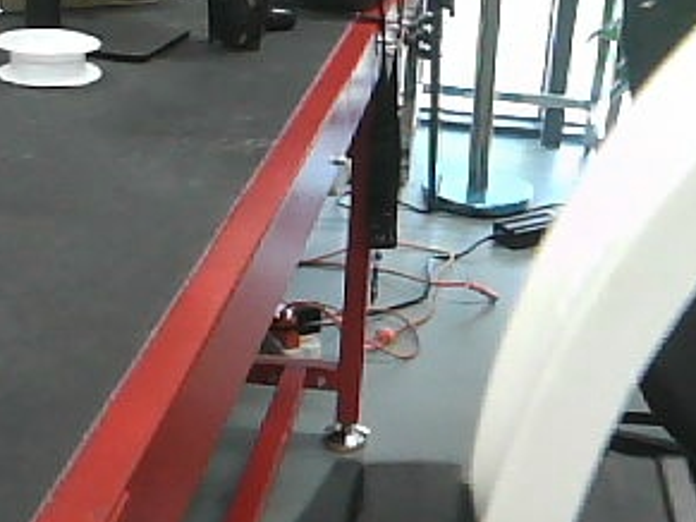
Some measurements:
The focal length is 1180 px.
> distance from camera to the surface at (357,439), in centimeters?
204.2 cm
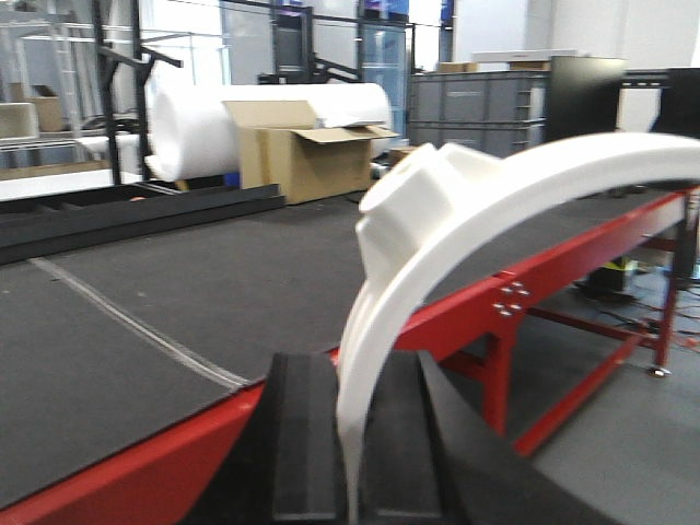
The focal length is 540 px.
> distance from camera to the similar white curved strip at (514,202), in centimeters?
9.8 cm
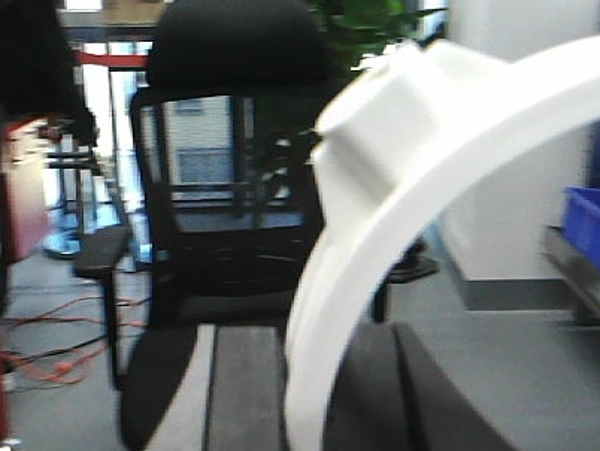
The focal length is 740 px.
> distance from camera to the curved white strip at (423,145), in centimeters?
8.1 cm
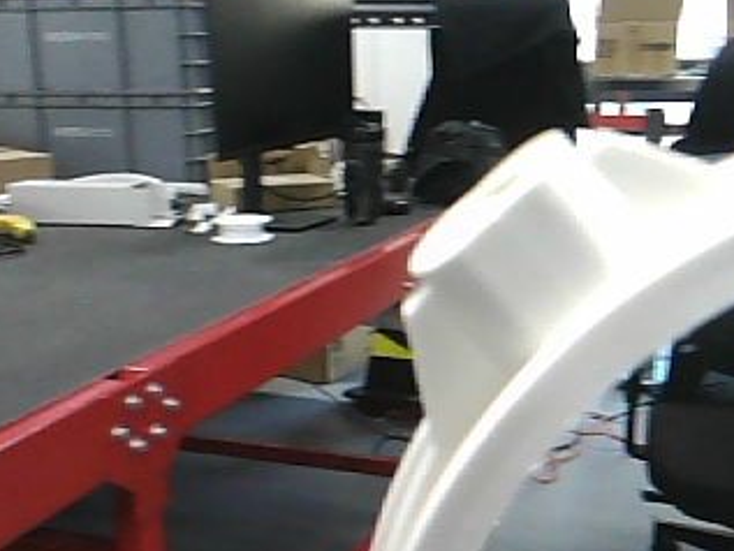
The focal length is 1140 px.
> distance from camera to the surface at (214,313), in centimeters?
150.0 cm
